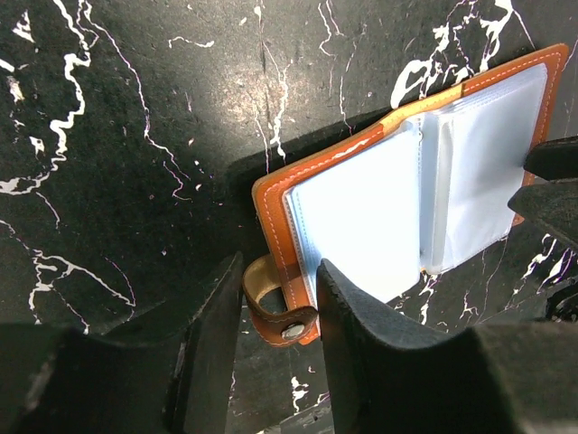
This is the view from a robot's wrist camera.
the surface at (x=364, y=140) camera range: 13.3 cm
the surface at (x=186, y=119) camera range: 11.2 cm
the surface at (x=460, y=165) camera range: 15.7 cm
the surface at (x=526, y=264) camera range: 26.7 cm
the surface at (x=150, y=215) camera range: 12.3 cm
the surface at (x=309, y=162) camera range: 12.7 cm
